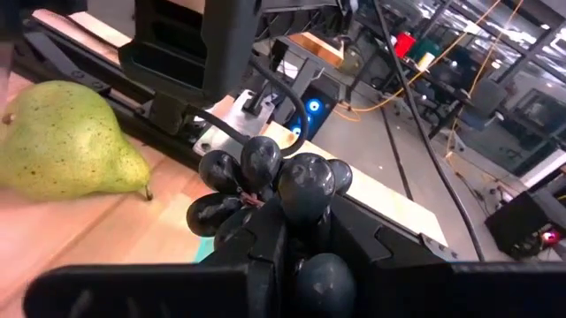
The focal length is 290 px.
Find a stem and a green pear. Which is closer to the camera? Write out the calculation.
Stem: pixel (250, 198), depth ≈ 11.6 cm
Green pear: pixel (61, 140), depth ≈ 16.7 cm
Depths: 11.6 < 16.7
Closer to the camera: stem
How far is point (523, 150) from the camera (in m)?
4.09
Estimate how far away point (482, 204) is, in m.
3.28
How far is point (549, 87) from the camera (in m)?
3.79
